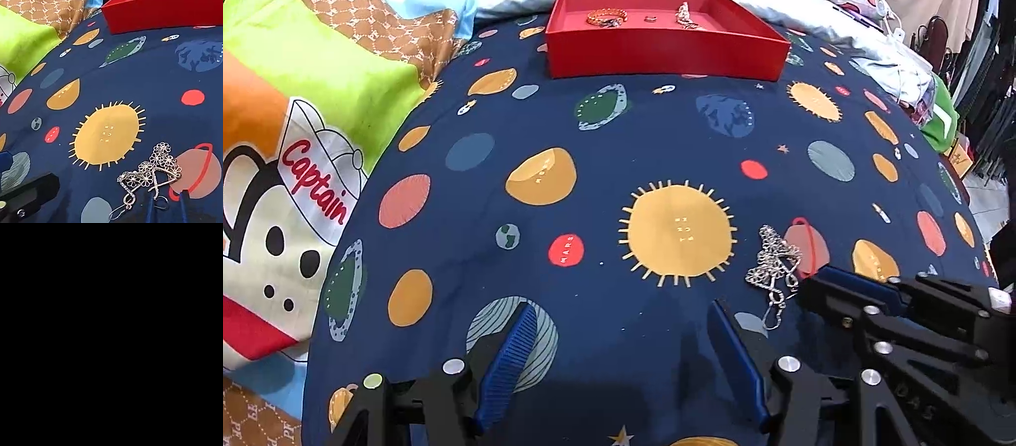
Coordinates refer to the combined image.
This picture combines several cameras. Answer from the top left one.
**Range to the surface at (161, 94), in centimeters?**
18.4 centimeters.

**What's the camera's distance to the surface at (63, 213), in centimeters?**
14.7 centimeters.

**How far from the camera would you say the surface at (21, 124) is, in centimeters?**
25.9 centimeters.

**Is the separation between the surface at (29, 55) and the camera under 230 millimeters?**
No.

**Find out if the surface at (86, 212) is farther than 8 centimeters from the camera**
Yes.

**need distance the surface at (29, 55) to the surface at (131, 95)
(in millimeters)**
280 millimeters.

